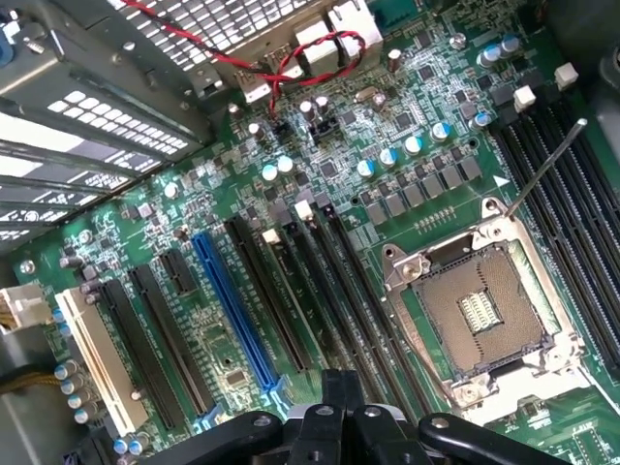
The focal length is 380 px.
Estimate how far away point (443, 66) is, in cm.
19.5
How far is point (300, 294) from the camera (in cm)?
19.0
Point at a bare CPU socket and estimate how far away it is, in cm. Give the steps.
Position in the image: (480, 315)
Edges: (456, 262), (504, 363)
Size in pixels = sqrt((504 - 456)**2 + (363 - 262)**2) = 112 px
True size ~ 5.8 cm
Distance from the camera = focal length * true size / size in pixels = 380 * 5.8 / 112 = 19.7 cm
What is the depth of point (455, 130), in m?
0.20
